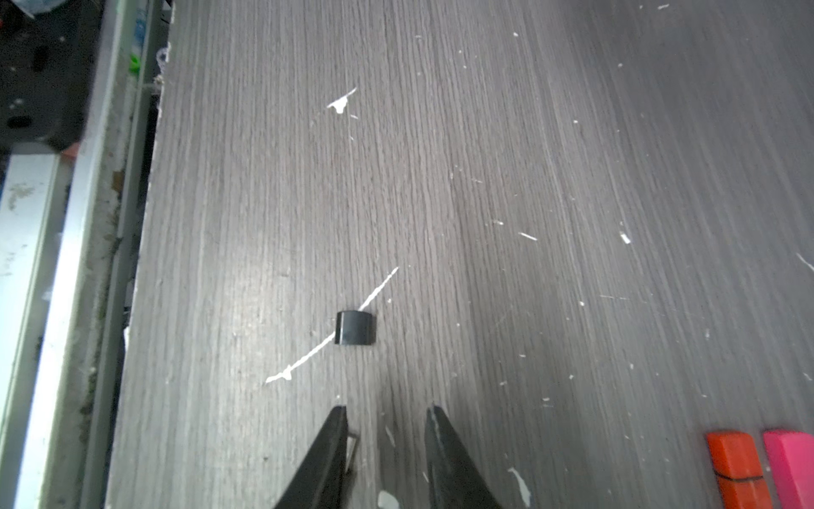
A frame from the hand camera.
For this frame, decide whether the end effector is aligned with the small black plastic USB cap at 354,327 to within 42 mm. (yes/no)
yes
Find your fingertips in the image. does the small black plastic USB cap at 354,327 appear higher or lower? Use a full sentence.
The small black plastic USB cap at 354,327 is higher in the image.
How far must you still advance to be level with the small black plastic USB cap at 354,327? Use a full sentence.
The remaining forward travel before the fingers are even with the small black plastic USB cap at 354,327 is 42 mm.
